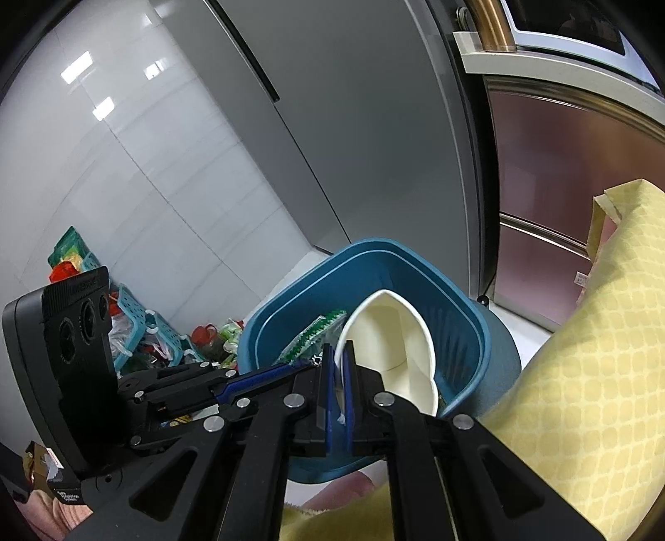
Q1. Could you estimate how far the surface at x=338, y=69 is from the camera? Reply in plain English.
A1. Around 36.8 cm.

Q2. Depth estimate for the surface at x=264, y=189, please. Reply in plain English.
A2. The depth is 108.5 cm.

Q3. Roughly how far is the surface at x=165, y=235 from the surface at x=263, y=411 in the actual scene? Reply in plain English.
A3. About 112.5 cm.

